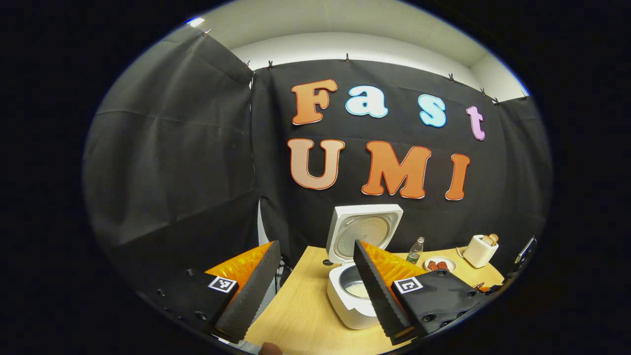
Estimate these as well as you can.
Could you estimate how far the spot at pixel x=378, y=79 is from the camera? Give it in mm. 707 mm
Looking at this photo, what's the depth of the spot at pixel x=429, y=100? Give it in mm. 634 mm
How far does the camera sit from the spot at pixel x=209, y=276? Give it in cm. 6.3 cm
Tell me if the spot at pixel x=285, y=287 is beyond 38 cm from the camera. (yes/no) yes
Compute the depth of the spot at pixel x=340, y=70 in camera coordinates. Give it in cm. 75.9 cm
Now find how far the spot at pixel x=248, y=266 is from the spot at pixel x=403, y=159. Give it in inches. 32.3 in
